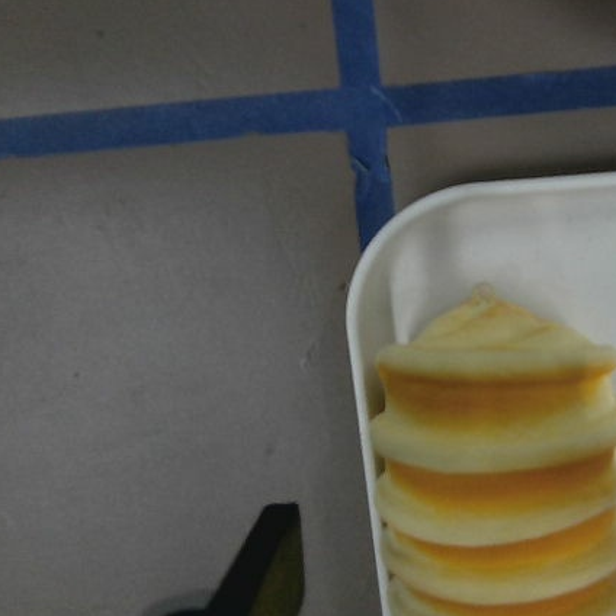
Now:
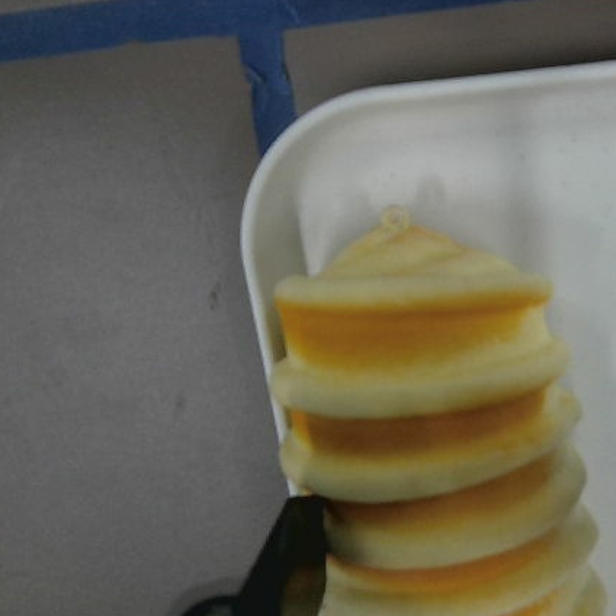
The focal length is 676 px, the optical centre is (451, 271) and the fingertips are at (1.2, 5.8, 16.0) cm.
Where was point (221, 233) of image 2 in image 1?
[320, 300]
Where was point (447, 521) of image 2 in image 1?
[531, 562]
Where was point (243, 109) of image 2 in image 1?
[347, 194]
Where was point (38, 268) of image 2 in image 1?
[148, 329]
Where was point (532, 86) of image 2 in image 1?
[609, 186]
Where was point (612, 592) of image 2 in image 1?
out of view
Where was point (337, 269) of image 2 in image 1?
[437, 340]
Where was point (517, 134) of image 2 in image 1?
[587, 223]
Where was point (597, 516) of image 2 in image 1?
out of view
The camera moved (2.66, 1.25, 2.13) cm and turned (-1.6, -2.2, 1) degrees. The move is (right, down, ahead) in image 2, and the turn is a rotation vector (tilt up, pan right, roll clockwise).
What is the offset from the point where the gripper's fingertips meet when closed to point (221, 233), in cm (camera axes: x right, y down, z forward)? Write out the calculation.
Match in image 1: (320, 300)
Lens distortion: small
Without the rotation = (320, 300) rotated by (1.6, 2.2, -1) degrees = (347, 283)
Disparity in x = 347 - 221 = 126 px
Pixels from centre = 347 - 451 = -104 px
Depth = (focal length · move right - pixels from centre · move ahead) / disparity = (676 · 2.66 - (-104) · 2.13) / 126 = (1798.16 - (-221.52)) / 126 = 2019.68 / 126 = 16.0 cm
Right of the camera = (x - centre x) · depth / focal length = (221 - 451) · 16.0 / 676 = -5.4 cm
Down from the camera = (y - centre y) · depth / focal length = (233 - 271) · 16.0 / 676 = -0.9 cm
Offset = (right, down, depth) - fingertips = (-5.4, -0.9, 16.0) - (1.2, 5.8, 16.0) = (-6.6, -6.7, 0.0) cm
Between the fingers? no
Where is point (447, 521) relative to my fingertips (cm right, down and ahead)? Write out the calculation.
Match in image 1: (531, 562)
Lens distortion: small
Without the rotation = (531, 562) rotated by (1.6, 2.2, -1) degrees = (561, 540)
Disparity in x = 561 - 447 = 114 px
Pixels from centre = 561 - 451 = 110 px
Depth = (focal length · move right - pixels from centre · move ahead) / disparity = (676 · 2.66 - 110 · 2.13) / 114 = (1798.16 - 234.3) / 114 = 1563.86 / 114 = 13.7 cm
Right of the camera = (x - centre x) · depth / focal length = (447 - 451) · 13.7 / 676 = -0.1 cm
Down from the camera = (y - centre y) · depth / focal length = (521 - 271) · 13.7 / 676 = 5.1 cm
Offset = (right, down, depth) - fingertips = (-0.1, 5.1, 13.7) - (1.2, 5.8, 16.0) = (-1.3, -0.7, -2.3) cm
Between the fingers? yes
